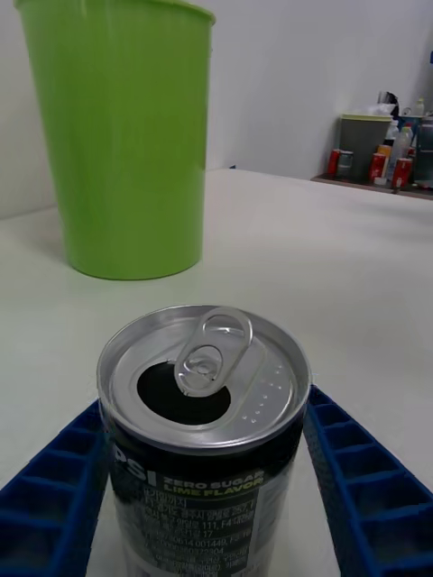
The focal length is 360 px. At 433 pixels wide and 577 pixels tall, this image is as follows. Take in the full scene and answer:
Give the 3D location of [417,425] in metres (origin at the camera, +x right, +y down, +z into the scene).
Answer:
(0.114, 0.077, 0.199)

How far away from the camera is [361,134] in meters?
1.438

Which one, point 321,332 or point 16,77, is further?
point 16,77

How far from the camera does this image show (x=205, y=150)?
0.347 meters

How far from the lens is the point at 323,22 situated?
105.5 centimetres

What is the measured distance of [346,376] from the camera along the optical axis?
23.3cm

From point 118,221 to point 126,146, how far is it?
0.212 feet

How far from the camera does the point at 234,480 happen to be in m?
0.077

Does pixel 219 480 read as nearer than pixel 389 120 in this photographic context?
Yes

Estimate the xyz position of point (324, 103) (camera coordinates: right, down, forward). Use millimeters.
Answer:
(385, -660, 1240)

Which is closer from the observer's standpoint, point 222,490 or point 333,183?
point 222,490

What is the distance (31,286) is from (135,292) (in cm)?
10.1

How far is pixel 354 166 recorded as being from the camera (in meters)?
1.484

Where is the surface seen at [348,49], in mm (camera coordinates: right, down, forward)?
(475, -859, 1249)

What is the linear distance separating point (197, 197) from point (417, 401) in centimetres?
25.4

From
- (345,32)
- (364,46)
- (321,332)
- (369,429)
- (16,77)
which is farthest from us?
(364,46)

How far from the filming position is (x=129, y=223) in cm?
32.0

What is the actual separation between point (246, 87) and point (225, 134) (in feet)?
0.423

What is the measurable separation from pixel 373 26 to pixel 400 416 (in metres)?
1.670

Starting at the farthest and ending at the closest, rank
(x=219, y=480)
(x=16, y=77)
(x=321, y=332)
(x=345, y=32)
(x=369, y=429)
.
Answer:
(x=345, y=32), (x=16, y=77), (x=321, y=332), (x=369, y=429), (x=219, y=480)

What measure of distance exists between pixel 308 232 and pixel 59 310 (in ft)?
1.114

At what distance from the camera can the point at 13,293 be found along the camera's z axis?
0.321m

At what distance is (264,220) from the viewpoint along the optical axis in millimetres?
534
